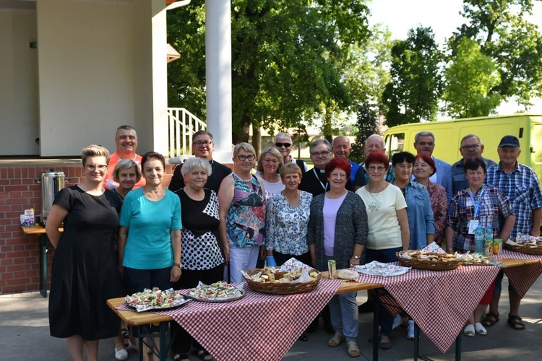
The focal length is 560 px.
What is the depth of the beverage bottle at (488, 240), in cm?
499.6
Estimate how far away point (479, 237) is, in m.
5.078
